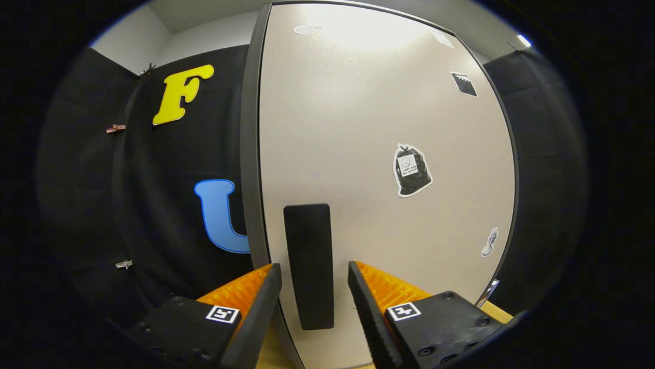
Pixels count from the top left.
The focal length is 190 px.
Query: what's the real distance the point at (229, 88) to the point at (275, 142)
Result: 60.7 cm
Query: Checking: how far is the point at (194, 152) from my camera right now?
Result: 52.0 cm
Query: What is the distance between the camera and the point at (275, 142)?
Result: 15.1 cm
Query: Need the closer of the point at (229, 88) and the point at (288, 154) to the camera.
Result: the point at (288, 154)
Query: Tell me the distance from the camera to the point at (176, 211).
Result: 50.4 cm
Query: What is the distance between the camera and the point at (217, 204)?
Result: 53.0 cm
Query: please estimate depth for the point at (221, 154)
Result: 54.1 cm
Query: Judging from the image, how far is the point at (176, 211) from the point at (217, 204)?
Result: 17.8 cm
